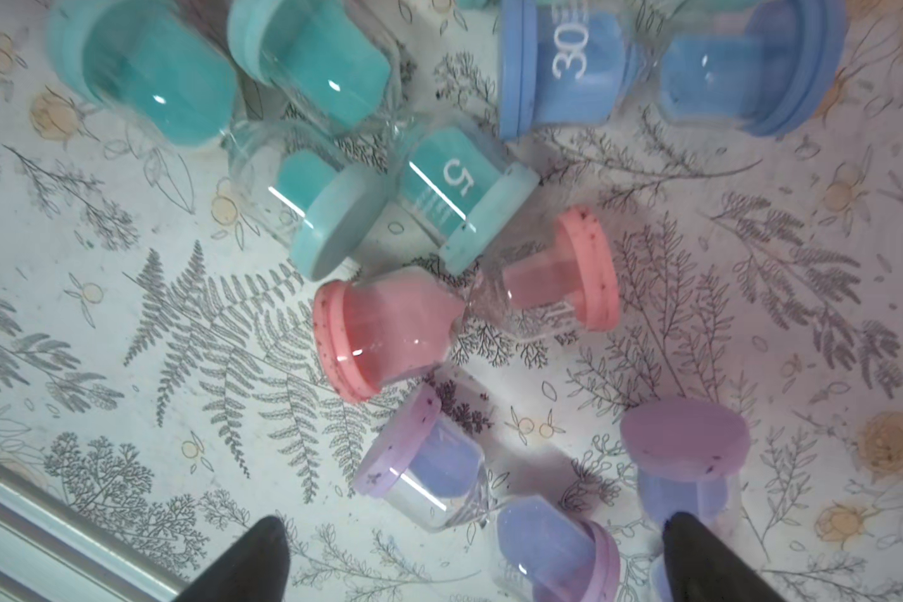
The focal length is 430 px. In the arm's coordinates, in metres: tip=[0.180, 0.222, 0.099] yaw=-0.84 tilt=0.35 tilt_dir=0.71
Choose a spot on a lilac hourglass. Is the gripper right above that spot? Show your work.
Lilac hourglass: pixel (445, 469)
Spot straight below the gripper: (473, 399)
Offset right in the picture: about -0.010 m
Offset up in the picture: about -0.013 m
Picture right, in the arm's axes = (cos(yaw), sin(yaw)) = (cos(-0.84), sin(-0.84)) = (0.667, -0.745)
Picture up, in the arm's axes = (-sin(yaw), cos(yaw)) = (0.745, 0.667)
Move = offset right * picture right + offset up * picture up = -0.010 * (0.667, -0.745) + (-0.013) * (0.745, 0.667) = (-0.016, -0.001) m
Target = tip + move = (0.180, 0.222) + (-0.016, -0.001) = (0.164, 0.221) m
Distance to move = sqrt((-0.016)^2 + (-0.001)^2) = 0.016 m
Lined up (within 0.02 m)? 0.016 < 0.02, so yes
